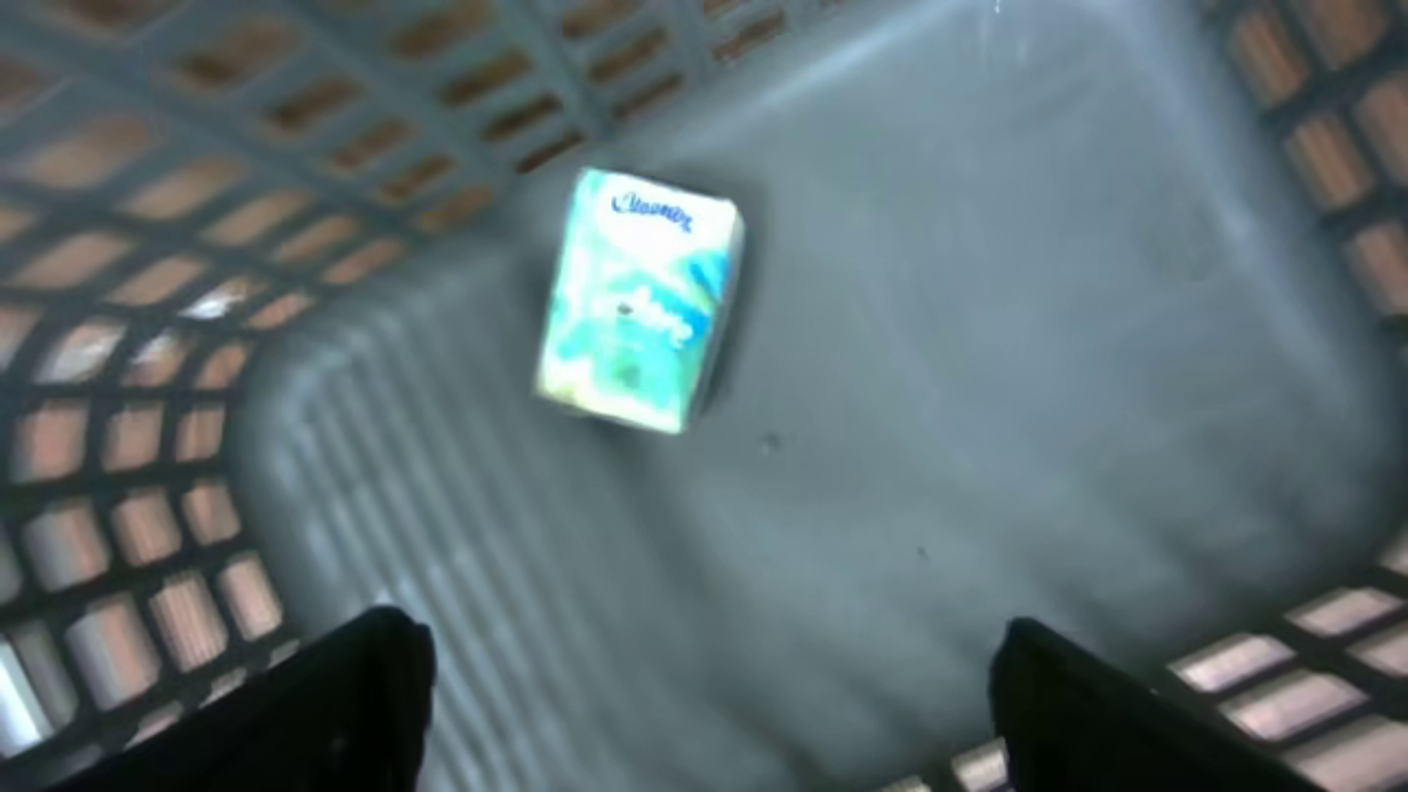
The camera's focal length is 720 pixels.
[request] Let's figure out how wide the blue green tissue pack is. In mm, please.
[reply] 54mm
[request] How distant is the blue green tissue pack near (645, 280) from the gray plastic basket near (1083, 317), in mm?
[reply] 144mm
